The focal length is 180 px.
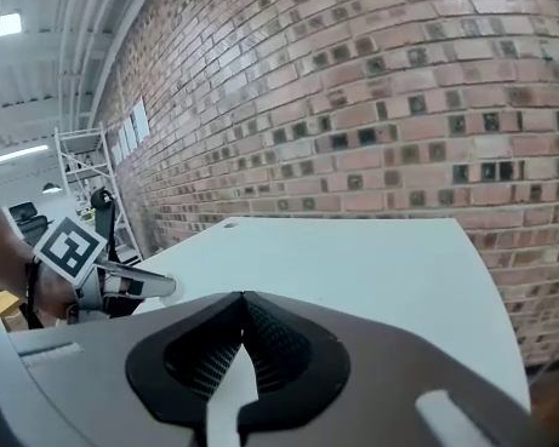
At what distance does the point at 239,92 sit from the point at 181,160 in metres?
0.522

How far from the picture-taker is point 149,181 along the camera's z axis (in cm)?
116.1

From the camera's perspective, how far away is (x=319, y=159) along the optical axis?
1.758ft

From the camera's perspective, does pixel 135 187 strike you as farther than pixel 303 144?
Yes

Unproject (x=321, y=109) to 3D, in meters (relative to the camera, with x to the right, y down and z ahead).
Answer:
(0.132, -0.320, 0.470)

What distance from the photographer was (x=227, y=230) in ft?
2.132

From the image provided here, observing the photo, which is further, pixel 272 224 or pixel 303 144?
pixel 272 224

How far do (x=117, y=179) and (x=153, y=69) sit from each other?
1.666 meters

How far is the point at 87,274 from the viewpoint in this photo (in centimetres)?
13.1

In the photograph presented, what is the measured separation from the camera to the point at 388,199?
1.594 ft

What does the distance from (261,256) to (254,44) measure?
2.260ft

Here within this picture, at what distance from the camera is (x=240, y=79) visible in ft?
1.747

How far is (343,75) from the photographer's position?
0.404 m

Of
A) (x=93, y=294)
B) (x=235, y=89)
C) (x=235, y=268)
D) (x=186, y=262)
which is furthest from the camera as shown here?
(x=235, y=89)

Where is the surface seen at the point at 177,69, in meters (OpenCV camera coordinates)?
(-0.482, -0.776, 0.635)

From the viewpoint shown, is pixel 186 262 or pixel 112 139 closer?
pixel 186 262

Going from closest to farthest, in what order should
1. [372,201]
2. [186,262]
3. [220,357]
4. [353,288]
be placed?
1. [220,357]
2. [353,288]
3. [186,262]
4. [372,201]

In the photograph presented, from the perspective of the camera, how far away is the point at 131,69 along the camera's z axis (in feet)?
2.658

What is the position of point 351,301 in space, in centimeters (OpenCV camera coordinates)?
(10.8, 11.5, 26.6)

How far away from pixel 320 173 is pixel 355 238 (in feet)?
0.738

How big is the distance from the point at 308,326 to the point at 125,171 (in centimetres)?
213.9

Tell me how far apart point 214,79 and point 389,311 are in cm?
88.3

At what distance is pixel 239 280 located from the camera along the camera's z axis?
0.363 m
